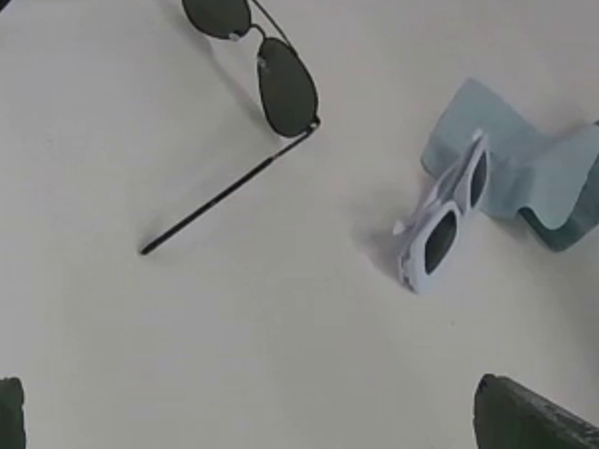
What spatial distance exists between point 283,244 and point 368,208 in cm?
7.9

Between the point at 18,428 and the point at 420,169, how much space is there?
470 millimetres

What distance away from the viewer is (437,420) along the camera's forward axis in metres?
0.47

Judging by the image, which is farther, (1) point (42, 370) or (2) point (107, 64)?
(2) point (107, 64)

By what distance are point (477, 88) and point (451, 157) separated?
0.306ft

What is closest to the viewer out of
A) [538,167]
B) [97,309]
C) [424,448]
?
[97,309]

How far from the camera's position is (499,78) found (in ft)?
2.27

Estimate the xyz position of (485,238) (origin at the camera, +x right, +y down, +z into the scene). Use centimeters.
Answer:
(13.5, 1.1, 57.4)

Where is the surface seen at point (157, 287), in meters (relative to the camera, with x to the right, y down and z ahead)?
(-0.080, 0.036, 0.426)

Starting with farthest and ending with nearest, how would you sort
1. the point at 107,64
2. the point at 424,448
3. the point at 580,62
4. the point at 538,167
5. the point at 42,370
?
1. the point at 580,62
2. the point at 538,167
3. the point at 107,64
4. the point at 424,448
5. the point at 42,370

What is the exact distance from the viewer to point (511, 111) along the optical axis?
0.67 meters

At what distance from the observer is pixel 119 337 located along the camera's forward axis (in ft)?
1.31

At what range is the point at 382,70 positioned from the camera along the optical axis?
2.040ft

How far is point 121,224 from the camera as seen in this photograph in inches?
17.23

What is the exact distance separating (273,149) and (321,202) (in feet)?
0.16

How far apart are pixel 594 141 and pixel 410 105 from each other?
15.3cm

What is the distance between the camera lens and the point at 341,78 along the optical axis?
1.946ft

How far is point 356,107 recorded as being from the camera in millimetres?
583

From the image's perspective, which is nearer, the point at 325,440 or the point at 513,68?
the point at 325,440

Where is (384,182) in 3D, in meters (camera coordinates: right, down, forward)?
(0.059, -0.028, 0.555)

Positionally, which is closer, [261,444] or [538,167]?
[261,444]

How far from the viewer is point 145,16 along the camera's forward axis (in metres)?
0.53

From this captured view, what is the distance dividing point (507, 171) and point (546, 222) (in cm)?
5.6
